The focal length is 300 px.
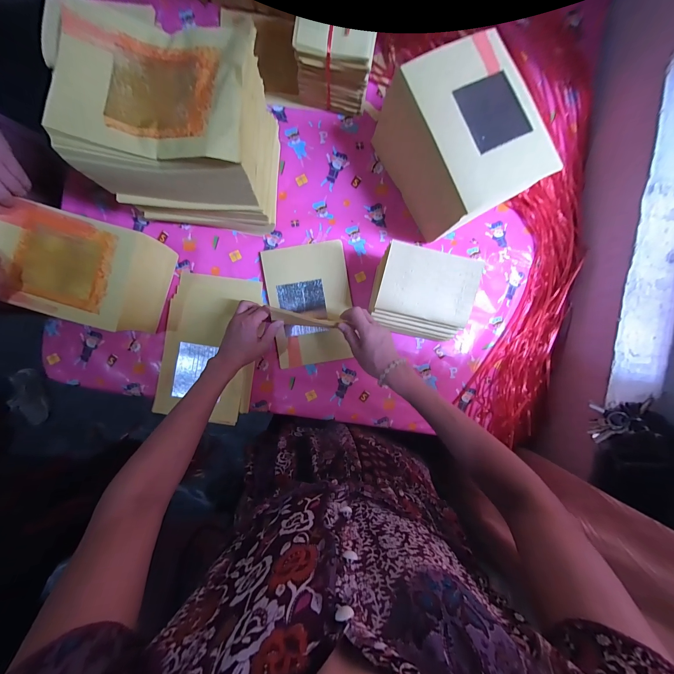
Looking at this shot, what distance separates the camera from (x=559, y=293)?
0.587 meters

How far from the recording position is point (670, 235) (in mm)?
492

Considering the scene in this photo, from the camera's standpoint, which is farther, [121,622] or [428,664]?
[121,622]

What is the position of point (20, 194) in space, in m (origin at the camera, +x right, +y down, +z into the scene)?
(-0.459, -0.207, 0.434)

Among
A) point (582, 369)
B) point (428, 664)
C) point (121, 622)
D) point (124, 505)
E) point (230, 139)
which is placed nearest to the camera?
point (428, 664)

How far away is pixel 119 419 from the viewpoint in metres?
1.656

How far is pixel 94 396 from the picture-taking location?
150.9cm

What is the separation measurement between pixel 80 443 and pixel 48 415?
0.287 m

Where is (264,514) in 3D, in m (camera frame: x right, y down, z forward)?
(-0.078, 0.190, 0.321)

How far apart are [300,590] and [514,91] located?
657 millimetres

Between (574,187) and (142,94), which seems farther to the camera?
(574,187)

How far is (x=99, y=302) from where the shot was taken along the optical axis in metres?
0.459

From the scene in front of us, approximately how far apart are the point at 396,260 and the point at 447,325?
0.476ft

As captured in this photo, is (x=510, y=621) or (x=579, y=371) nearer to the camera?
(x=510, y=621)

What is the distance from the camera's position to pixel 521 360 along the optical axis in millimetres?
598

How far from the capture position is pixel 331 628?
0.200m

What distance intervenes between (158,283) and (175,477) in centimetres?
34.7

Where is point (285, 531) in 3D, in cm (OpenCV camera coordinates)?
(-4.7, 17.8, 27.4)

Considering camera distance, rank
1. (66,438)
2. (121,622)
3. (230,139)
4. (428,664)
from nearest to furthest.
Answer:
(428,664)
(121,622)
(230,139)
(66,438)

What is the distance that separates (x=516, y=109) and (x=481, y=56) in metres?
0.089

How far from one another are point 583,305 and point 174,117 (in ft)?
2.407

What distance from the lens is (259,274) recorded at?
0.594m

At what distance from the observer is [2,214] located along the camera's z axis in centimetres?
43.9
